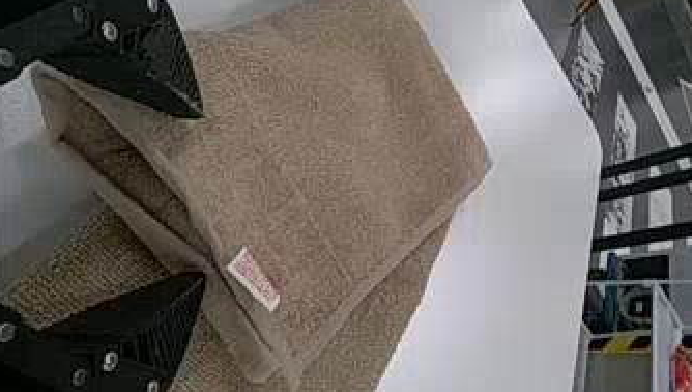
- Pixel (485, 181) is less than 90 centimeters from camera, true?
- yes
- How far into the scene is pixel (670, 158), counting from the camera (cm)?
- The camera is 165 centimeters from pixel (670, 158).
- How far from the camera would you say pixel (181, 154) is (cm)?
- Around 19 centimeters.
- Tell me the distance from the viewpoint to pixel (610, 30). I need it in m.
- Approximately 4.34 meters.
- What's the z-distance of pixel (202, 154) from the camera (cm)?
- Looks like 20 centimeters.
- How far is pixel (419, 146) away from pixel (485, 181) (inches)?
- Looks like 5 inches.
